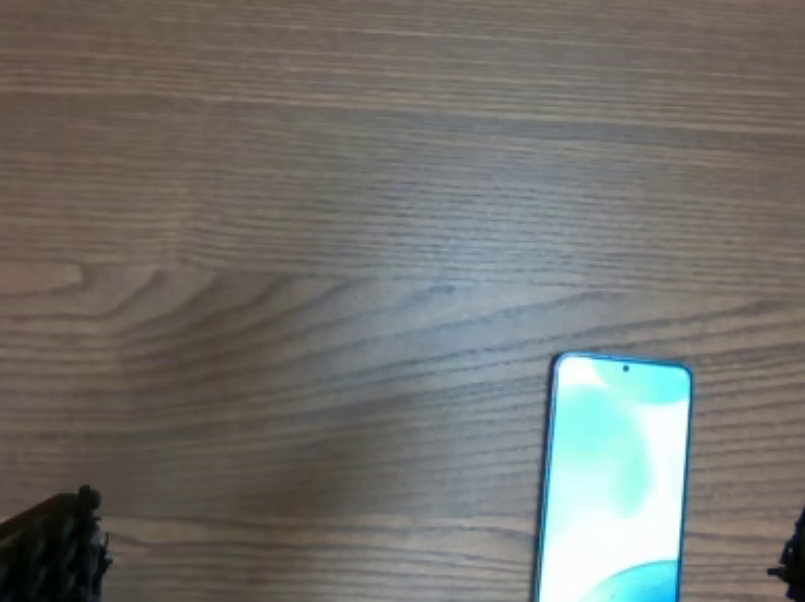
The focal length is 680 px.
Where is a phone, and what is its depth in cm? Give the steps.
Position in the image: (622, 398)
Endpoints: (541, 507), (683, 517)
Size in the image = √((683 - 541)² + (517 - 507)²) = 142 px
True size ≈ 7.5 cm
Depth = focal length × true size / size in the image = 680 × 7.5 / 142 = 35.9 cm
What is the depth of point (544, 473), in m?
0.353
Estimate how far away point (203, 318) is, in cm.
34.1
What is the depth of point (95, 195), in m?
0.341
